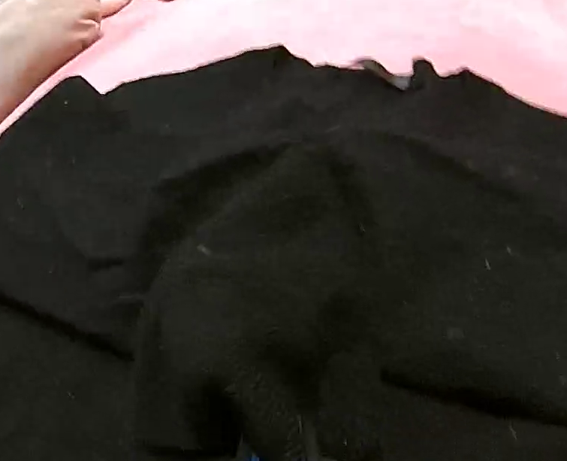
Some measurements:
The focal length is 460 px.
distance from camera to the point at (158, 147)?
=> Its depth is about 228 millimetres.
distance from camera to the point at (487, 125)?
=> Its depth is about 207 millimetres.
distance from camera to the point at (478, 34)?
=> Its depth is about 345 millimetres.
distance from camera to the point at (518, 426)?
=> Its depth is about 110 millimetres.
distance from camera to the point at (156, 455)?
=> Its depth is about 124 millimetres.
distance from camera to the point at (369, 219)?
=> Its depth is about 166 millimetres.
